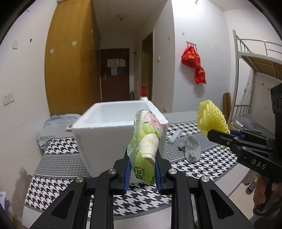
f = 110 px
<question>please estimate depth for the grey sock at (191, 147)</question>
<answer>13.7 in</answer>
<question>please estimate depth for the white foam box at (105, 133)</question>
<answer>6.8 in</answer>
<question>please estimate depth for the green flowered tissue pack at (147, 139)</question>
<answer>4.2 in</answer>
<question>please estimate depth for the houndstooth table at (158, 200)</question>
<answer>7.7 in</answer>
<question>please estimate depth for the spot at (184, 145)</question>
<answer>14.4 in</answer>
